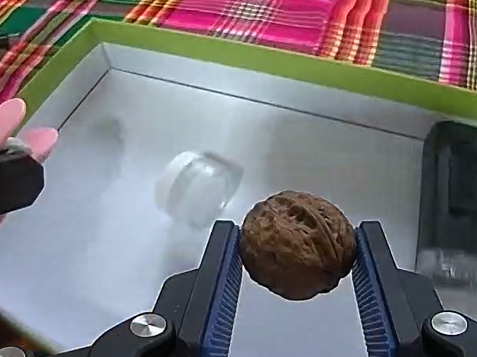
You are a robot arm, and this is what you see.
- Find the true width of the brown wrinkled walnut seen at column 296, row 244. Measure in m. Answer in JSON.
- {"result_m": 0.028}
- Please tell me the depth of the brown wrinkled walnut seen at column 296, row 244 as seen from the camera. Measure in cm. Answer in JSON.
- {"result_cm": 10.6}
